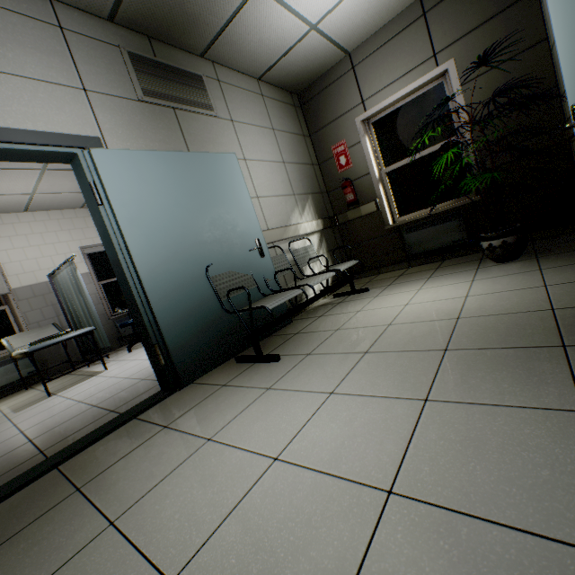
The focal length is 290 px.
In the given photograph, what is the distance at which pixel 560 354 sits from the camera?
129 centimetres

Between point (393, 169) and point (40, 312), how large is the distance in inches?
279

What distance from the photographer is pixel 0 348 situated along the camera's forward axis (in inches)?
210

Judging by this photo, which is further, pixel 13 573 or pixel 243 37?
pixel 243 37

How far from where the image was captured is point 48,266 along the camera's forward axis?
5.97 m

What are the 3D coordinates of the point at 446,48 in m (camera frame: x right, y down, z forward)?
(1.97, -2.96, 3.57)

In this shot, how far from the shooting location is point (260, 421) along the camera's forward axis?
5.12 ft

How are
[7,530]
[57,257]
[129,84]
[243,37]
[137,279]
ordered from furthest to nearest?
[57,257] → [243,37] → [129,84] → [137,279] → [7,530]

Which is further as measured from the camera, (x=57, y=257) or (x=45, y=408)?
(x=57, y=257)

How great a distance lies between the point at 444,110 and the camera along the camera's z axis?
12.8ft

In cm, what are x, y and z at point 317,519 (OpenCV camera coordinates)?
(9, 72, 90)

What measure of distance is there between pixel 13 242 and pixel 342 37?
6806 millimetres

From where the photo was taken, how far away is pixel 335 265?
386cm

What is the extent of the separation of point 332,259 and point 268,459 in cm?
385

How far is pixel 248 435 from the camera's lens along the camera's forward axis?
147 cm

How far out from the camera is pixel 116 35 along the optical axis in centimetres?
263

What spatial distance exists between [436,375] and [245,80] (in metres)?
4.30

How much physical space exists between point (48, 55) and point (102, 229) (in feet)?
4.42

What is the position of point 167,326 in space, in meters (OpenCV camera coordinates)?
(-1.00, 0.33, 2.40)

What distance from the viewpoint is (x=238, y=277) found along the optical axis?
9.71 ft

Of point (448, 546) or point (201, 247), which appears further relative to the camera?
point (201, 247)

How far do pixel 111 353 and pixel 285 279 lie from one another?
15.3ft

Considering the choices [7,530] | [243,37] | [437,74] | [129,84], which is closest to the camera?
[7,530]
